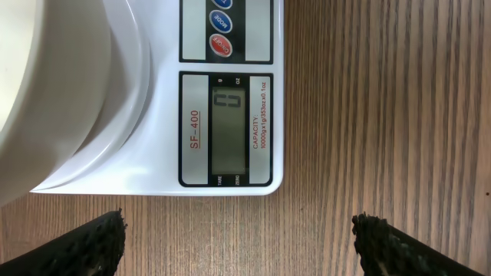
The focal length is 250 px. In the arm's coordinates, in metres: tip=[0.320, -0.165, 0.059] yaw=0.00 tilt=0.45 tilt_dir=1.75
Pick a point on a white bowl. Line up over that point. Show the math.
White bowl: pixel (57, 106)
Where the gripper would land: (252, 194)
Gap right in the picture ~ -0.059 m
Gap up in the picture ~ 0.044 m
Picture right, in the arm's axes = (cos(yaw), sin(yaw)) = (cos(0.00), sin(0.00)) = (1.000, 0.000)
Picture up, in the arm's axes = (-sin(yaw), cos(yaw)) = (0.000, 1.000)
Move = gap right * picture right + gap up * picture up = -0.059 * (1.000, 0.000) + 0.044 * (0.000, 1.000) = (-0.059, 0.044) m
Goal = tip + move = (0.320, -0.165) + (-0.059, 0.044) = (0.261, -0.121) m
Length of the move = sqrt((-0.059)**2 + 0.044**2) = 0.074 m
Lined up to begin with (within 0.02 m)? 0.074 >= 0.02, so no
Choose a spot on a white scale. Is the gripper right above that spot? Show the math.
White scale: pixel (185, 140)
Where the gripper would land: (252, 194)
Gap right in the picture ~ -0.039 m
Gap up in the picture ~ 0.032 m
Picture right, in the arm's axes = (cos(yaw), sin(yaw)) = (cos(0.00), sin(0.00)) = (1.000, 0.000)
Picture up, in the arm's axes = (-sin(yaw), cos(yaw)) = (0.000, 1.000)
Move = gap right * picture right + gap up * picture up = -0.039 * (1.000, 0.000) + 0.032 * (0.000, 1.000) = (-0.039, 0.032) m
Goal = tip + move = (0.320, -0.165) + (-0.039, 0.032) = (0.281, -0.133) m
Length of the move = sqrt((-0.039)**2 + 0.032**2) = 0.050 m
Lined up (within 0.02 m)? 0.050 >= 0.02, so no
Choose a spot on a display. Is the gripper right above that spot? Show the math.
Display: pixel (229, 96)
Where the gripper would land: (252, 194)
Gap right in the picture ~ -0.015 m
Gap up in the picture ~ 0.058 m
Picture right, in the arm's axes = (cos(yaw), sin(yaw)) = (cos(0.00), sin(0.00)) = (1.000, 0.000)
Picture up, in the arm's axes = (-sin(yaw), cos(yaw)) = (0.000, 1.000)
Move = gap right * picture right + gap up * picture up = -0.015 * (1.000, 0.000) + 0.058 * (0.000, 1.000) = (-0.015, 0.058) m
Goal = tip + move = (0.320, -0.165) + (-0.015, 0.058) = (0.305, -0.107) m
Length of the move = sqrt((-0.015)**2 + 0.058**2) = 0.060 m
Lined up (within 0.02 m)? 0.060 >= 0.02, so no
